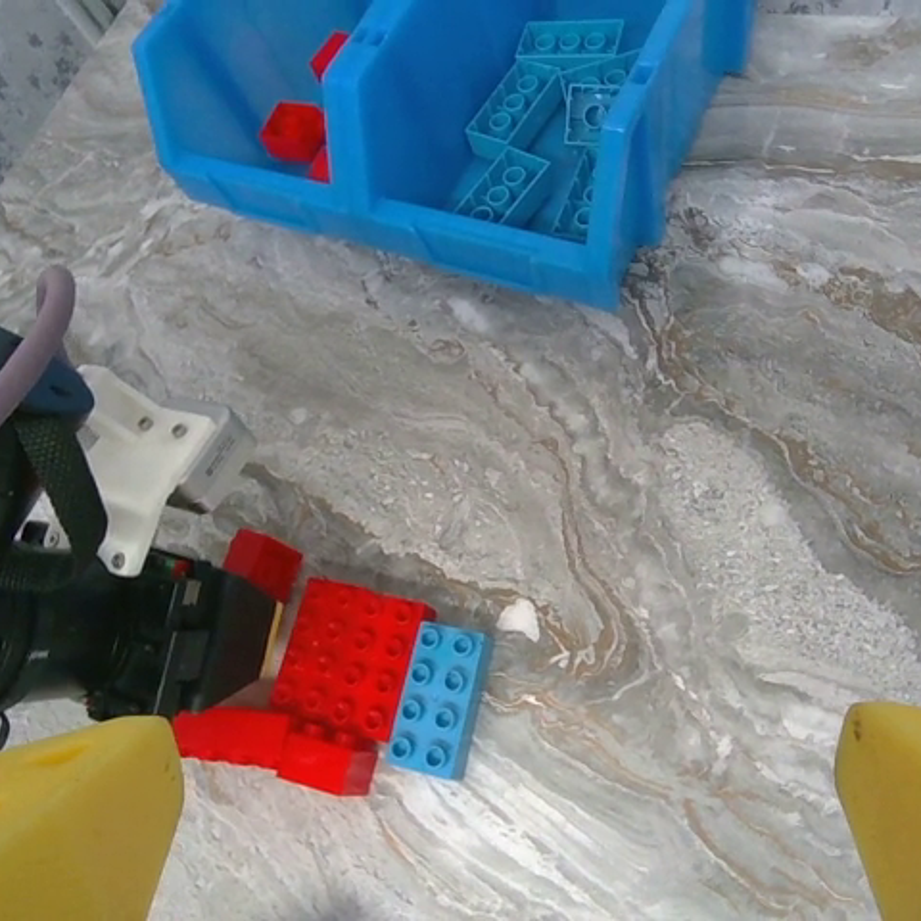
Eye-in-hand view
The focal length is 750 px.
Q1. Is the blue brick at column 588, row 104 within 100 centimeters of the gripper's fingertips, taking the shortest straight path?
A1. yes

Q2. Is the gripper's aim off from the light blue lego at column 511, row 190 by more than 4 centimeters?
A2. no

